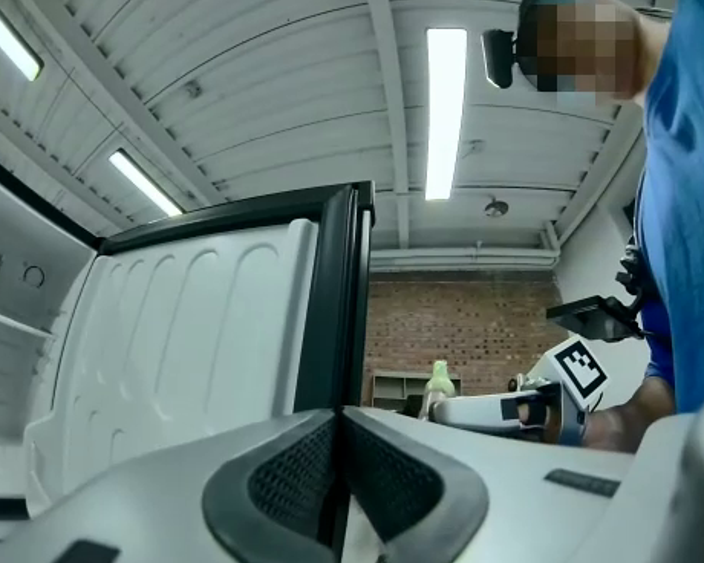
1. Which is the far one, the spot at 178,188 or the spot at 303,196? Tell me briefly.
the spot at 178,188
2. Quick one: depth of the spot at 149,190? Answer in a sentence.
The depth is 5 ft.
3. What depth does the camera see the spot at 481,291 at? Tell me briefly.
9 ft from the camera.
